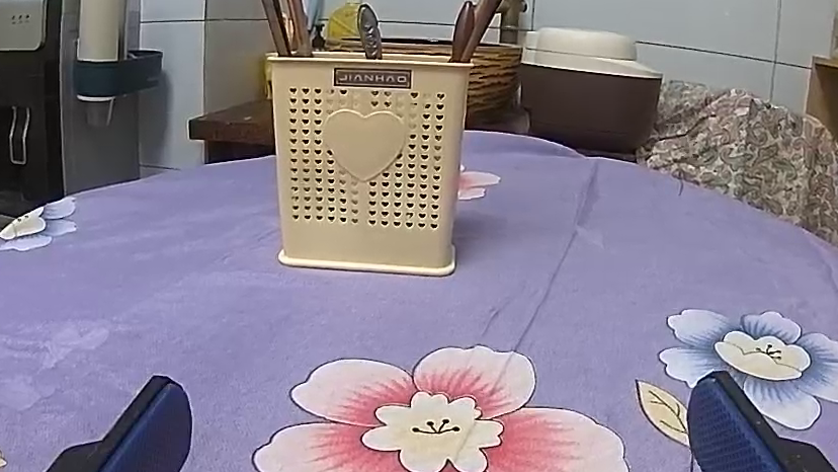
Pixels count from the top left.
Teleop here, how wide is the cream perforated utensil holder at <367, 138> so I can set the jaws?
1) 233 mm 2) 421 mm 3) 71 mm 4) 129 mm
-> 4)
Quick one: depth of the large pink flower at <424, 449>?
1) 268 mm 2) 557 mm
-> 1)
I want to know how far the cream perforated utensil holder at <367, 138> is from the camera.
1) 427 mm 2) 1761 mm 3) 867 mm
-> 1)
